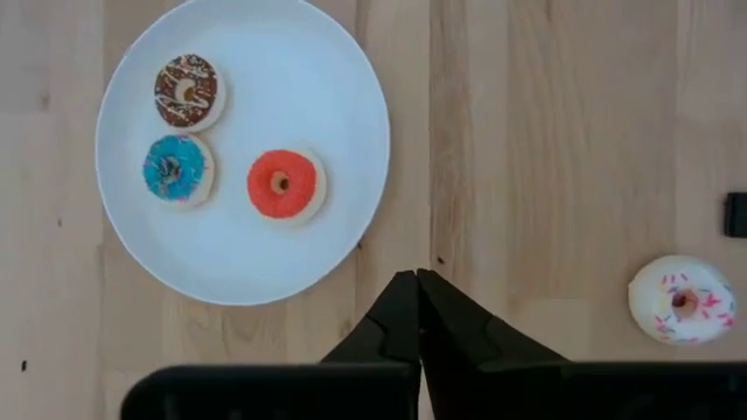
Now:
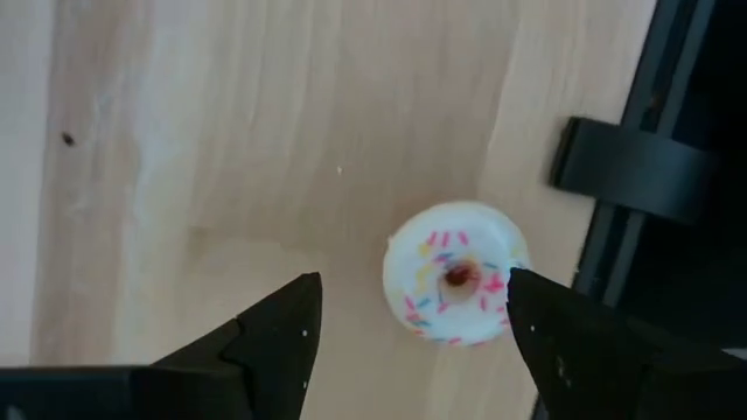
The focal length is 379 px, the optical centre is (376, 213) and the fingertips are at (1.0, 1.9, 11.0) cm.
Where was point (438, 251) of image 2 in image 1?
[670, 286]
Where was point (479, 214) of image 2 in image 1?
[688, 260]
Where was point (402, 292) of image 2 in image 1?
[651, 313]
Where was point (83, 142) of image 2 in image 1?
[448, 261]
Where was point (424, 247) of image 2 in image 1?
[660, 285]
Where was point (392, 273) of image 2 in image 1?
[639, 303]
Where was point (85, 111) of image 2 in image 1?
[448, 244]
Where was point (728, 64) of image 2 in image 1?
out of view
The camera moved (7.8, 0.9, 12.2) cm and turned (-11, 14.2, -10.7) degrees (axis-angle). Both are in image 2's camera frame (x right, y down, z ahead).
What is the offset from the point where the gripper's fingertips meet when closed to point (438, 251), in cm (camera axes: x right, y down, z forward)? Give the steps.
In image 1: (670, 286)
Lens distortion: small
With the camera's turn undone = (670, 286) rotated by (11, -14.2, 10.7) degrees = (528, 245)
Disparity in x = 528 - 438 = 90 px
Pixels from centre = 528 - 376 = 152 px
Depth = (focal length * move right - pixels from centre * move ahead) / disparity = (379 * 7.8 - 152 * 12.2) / 90 = (2956.2 - 1854.4) / 90 = 1101.8 / 90 = 12.2 cm
Right of the camera = (x - centre x) * depth / focal length = (438 - 376) * 12.2 / 379 = 2.0 cm
Down from the camera = (y - centre y) * depth / focal length = (251 - 213) * 12.2 / 379 = 1.2 cm
From the fingertips = (right, down, depth) - fingertips = (2.0, 1.2, 12.2) - (1.0, 1.9, 11.0) = (1.0, -0.7, 1.2) cm
Between the fingers? maybe
